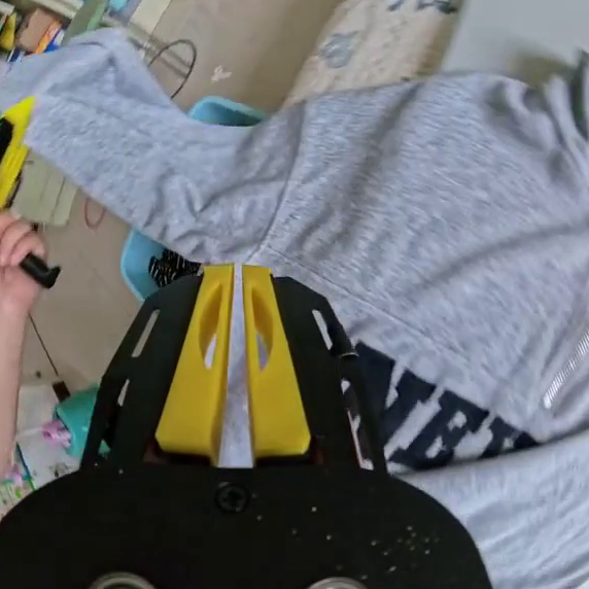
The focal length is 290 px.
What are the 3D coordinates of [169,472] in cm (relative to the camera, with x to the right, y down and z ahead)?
(-2.3, 3.5, 4.8)

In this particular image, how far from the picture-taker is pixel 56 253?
186.7 cm

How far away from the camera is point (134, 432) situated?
2.26 inches

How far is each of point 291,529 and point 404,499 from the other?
2.4 cm

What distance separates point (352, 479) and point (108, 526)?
4.8cm

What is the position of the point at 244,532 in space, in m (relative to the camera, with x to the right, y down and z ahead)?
(-0.007, 0.043, 0.042)

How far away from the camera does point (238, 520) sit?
0.043 m

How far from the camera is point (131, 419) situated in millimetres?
60

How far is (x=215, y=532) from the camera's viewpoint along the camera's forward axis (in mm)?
41

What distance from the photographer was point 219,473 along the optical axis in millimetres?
50

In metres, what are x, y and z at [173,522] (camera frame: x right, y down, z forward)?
(-0.020, 0.042, 0.041)

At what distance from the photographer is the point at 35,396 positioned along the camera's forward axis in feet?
5.063

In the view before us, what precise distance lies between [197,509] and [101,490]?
0.065ft

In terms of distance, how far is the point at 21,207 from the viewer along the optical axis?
5.033ft

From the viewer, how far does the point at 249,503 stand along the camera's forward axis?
47 millimetres
